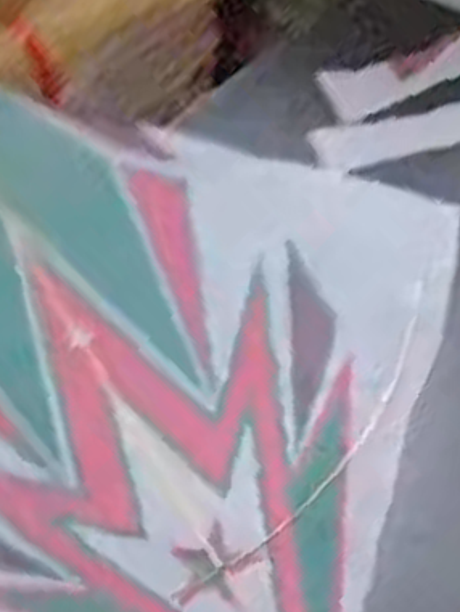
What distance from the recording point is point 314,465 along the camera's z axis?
0.667m

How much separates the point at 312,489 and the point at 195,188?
20.5 cm

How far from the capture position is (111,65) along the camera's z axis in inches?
38.19

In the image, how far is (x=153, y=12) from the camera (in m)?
0.951

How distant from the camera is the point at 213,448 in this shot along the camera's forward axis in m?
0.670

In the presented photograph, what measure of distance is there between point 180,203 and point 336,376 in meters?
0.148

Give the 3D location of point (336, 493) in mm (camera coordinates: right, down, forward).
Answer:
(65, 114, 662)

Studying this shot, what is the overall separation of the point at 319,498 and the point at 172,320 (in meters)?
0.144

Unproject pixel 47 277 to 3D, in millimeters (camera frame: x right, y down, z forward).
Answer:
(-113, -17, 697)

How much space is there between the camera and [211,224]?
71.3 centimetres

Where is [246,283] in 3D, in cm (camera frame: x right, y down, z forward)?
(1.1, -1.3, 70.3)

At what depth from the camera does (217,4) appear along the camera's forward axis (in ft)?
3.113

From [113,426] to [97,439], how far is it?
1.3 centimetres

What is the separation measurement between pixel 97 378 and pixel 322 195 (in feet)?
0.604

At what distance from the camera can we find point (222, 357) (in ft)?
2.263

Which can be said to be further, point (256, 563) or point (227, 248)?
point (227, 248)

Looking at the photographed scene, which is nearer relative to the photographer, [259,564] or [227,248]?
[259,564]

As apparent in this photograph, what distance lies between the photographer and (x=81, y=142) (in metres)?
0.718

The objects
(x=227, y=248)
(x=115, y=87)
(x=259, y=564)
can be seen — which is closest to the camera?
(x=259, y=564)

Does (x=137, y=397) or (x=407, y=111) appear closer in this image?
(x=137, y=397)

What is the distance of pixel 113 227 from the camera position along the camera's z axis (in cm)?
70.9

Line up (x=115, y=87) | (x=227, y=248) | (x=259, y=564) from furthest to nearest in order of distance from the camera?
1. (x=115, y=87)
2. (x=227, y=248)
3. (x=259, y=564)

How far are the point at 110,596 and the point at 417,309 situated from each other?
10.22 inches
